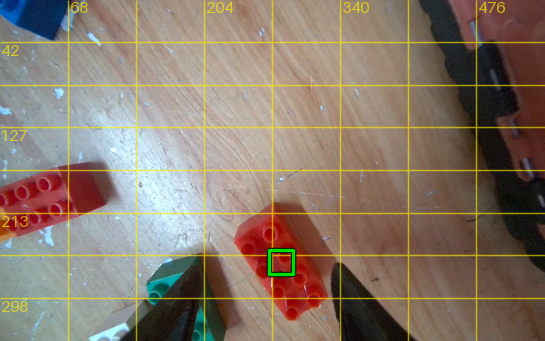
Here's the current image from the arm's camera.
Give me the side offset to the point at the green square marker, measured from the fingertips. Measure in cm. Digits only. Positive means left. -0.8
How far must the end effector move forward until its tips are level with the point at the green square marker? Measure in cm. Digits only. 1.8
